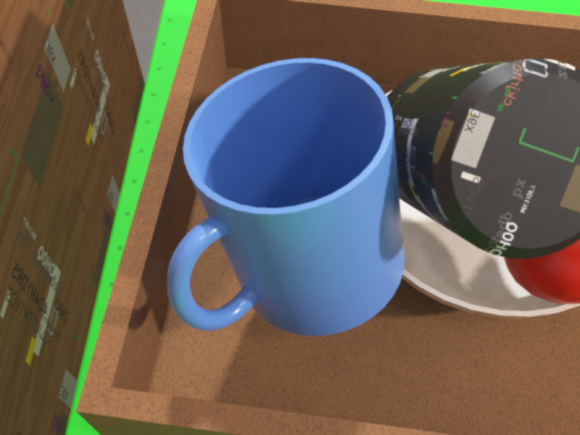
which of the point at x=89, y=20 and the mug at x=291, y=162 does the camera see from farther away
the point at x=89, y=20
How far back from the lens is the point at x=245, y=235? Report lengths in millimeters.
about 282mm
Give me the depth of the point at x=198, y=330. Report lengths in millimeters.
about 410mm
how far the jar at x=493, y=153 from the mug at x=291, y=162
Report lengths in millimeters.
about 128mm
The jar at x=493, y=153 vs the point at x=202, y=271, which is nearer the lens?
the jar at x=493, y=153
